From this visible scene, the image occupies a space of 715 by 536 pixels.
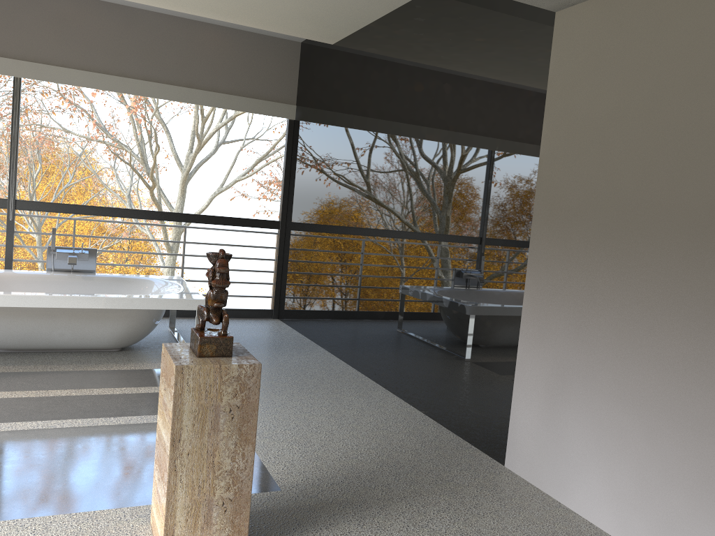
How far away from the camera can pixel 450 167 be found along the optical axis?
3.84 metres

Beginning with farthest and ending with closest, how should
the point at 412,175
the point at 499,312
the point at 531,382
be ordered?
the point at 412,175
the point at 499,312
the point at 531,382

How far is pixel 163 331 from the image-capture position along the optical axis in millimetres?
5682

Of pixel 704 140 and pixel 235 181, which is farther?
pixel 235 181

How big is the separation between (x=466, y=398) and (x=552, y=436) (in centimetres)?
71

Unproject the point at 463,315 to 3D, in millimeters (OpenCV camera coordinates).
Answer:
(621, 317, 3633)

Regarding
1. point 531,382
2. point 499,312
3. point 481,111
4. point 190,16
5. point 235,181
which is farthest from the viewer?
point 235,181

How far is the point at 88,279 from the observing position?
17.4 ft

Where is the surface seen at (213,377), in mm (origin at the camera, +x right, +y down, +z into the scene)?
(-479, 386, 2058)

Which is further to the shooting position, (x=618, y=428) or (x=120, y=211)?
(x=120, y=211)

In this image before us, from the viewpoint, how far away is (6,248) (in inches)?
224

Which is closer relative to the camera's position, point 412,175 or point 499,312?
point 499,312

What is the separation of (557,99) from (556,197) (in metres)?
0.48

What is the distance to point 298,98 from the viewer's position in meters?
6.60

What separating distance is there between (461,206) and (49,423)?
257cm

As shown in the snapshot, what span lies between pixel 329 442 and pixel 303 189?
11.3 ft

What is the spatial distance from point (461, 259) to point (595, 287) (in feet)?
3.47

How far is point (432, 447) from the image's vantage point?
341 centimetres

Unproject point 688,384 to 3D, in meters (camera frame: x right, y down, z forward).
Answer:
(1.23, 0.46, 2.30)

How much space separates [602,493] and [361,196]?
2995 millimetres

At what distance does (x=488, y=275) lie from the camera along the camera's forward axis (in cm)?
344

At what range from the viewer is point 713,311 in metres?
2.22

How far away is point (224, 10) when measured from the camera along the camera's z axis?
16.5ft
